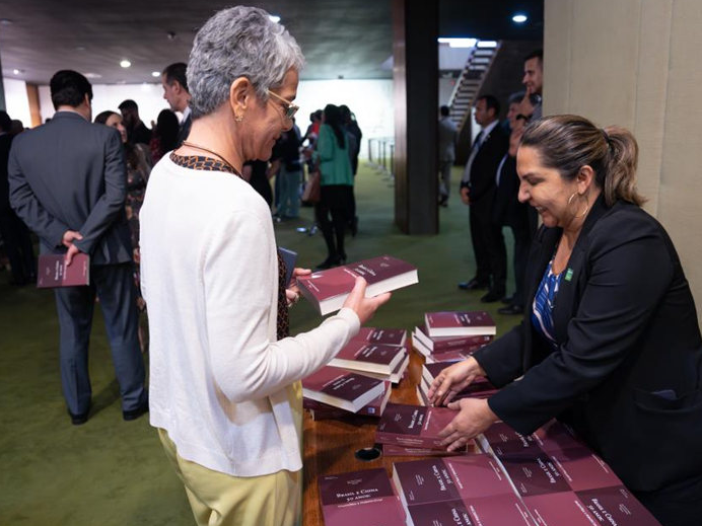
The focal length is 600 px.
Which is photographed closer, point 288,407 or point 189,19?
point 288,407

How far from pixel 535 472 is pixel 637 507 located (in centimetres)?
20

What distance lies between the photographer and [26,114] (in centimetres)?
2502

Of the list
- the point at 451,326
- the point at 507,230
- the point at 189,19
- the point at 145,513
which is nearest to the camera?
the point at 451,326

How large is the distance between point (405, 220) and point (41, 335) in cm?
468

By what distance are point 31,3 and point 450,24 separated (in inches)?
298

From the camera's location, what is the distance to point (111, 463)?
291cm

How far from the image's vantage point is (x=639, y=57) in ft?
6.70

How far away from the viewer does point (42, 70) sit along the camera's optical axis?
62.7 feet

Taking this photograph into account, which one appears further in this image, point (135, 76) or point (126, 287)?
point (135, 76)

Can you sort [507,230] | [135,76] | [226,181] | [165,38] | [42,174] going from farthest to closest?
[135,76] > [165,38] > [507,230] > [42,174] > [226,181]

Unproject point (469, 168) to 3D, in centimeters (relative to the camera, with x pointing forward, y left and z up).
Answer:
(506, -101, 80)

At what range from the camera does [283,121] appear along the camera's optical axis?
3.76ft

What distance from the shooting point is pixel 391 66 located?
20201 mm

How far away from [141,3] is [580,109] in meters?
8.73

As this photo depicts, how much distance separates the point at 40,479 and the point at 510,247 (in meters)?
5.45

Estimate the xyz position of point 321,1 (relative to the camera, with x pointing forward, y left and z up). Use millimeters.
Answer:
(9446, 468, 4124)

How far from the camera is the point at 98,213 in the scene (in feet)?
9.91

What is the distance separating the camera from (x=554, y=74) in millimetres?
2830

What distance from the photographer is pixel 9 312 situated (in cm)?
543

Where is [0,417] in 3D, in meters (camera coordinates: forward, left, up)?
(3.46, 1.99, -0.87)

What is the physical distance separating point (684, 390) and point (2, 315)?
555 centimetres

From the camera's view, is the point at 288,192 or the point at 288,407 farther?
the point at 288,192
